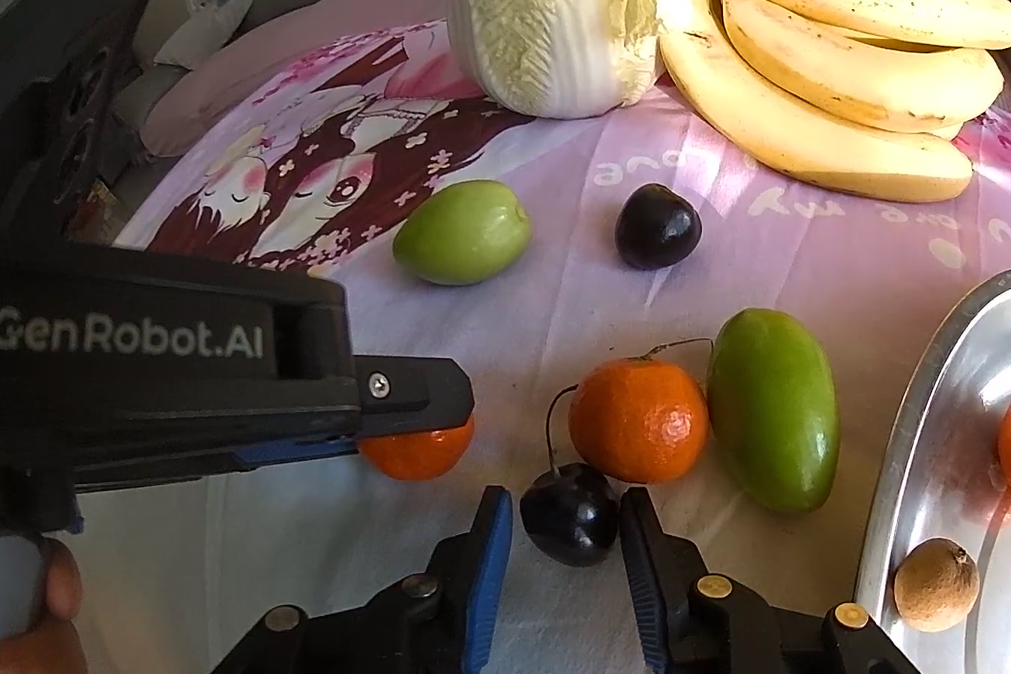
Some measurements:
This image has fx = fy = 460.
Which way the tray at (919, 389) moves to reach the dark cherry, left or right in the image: left.
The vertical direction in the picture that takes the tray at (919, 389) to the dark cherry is down.
